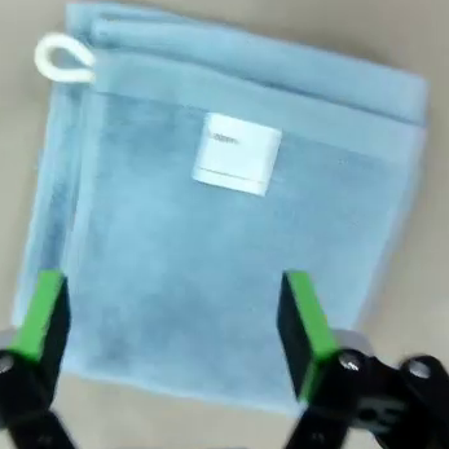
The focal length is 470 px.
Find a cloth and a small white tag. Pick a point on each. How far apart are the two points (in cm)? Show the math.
Cloth: pixel (175, 259), depth ≈ 22.1 cm
Small white tag: pixel (237, 149), depth ≈ 20.9 cm
Gap across the image ≈ 5.9 cm
Depth gap = 22.1 - 20.9 = 1.2 cm
Straight-line distance = √(gap across the image² + depth gap²) = √(5.9² + 1.2²) = 6.0 cm
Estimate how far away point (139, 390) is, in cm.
26.1
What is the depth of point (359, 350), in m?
0.10
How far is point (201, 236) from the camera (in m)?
0.22
